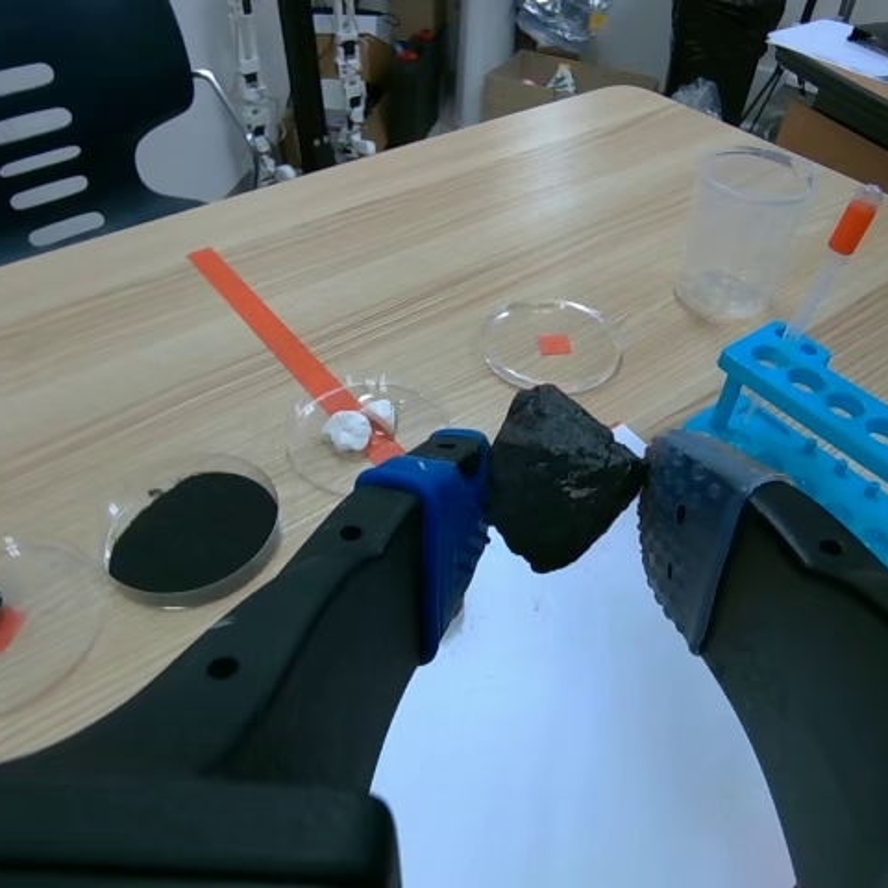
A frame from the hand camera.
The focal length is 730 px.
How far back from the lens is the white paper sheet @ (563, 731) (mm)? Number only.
306
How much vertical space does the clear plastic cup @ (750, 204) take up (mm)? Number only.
94
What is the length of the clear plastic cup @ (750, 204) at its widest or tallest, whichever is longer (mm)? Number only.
120
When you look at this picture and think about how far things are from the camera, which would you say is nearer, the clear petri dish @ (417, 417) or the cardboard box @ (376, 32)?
clear petri dish
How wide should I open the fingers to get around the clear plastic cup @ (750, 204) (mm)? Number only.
67
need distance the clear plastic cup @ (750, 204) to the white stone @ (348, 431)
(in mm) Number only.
282
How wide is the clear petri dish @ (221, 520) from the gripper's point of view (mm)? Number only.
92
